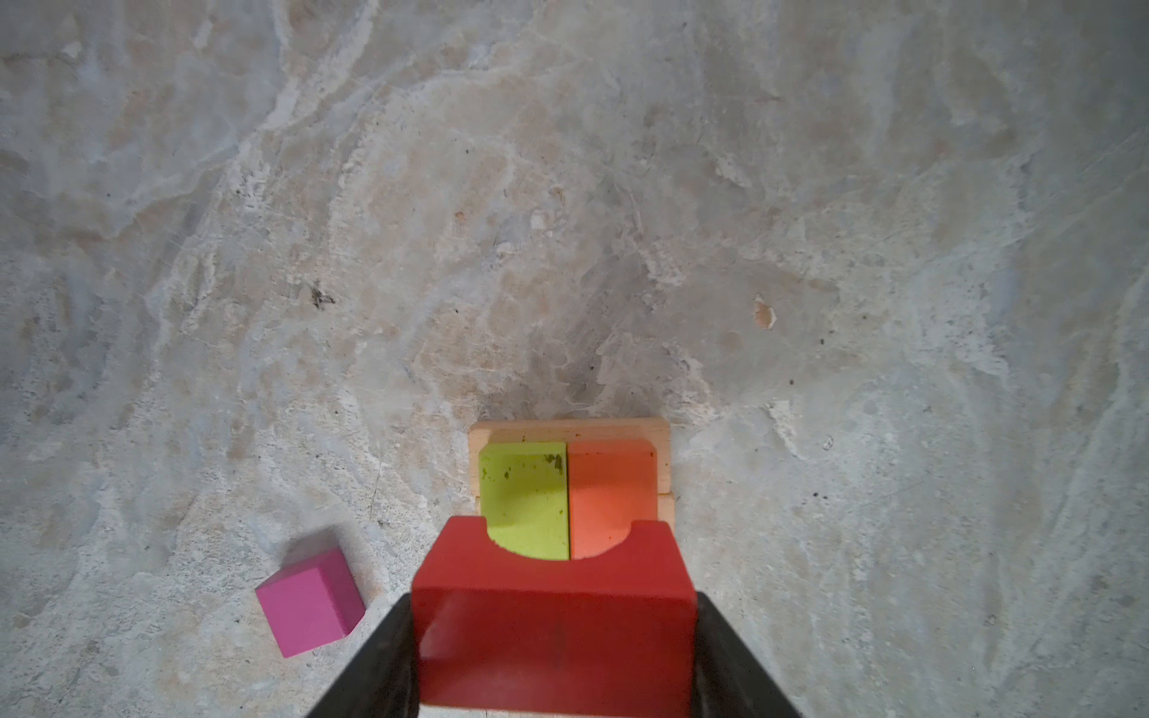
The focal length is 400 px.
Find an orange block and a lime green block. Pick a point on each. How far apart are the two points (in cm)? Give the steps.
Orange block: at (612, 469), depth ~ 13.4 cm
Lime green block: at (520, 469), depth ~ 13.5 cm
Difference across the image ~ 3.0 cm
Depth difference = 13.5 - 13.4 = 0.1 cm
Straight-line distance = sqrt(difference across the image**2 + depth difference**2) = sqrt(3.0**2 + 0.1**2) = 3.0 cm
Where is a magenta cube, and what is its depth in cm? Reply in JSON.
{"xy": [309, 599], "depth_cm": 16.0}
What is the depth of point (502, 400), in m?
0.164
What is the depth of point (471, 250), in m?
0.159
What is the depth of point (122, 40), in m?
0.157
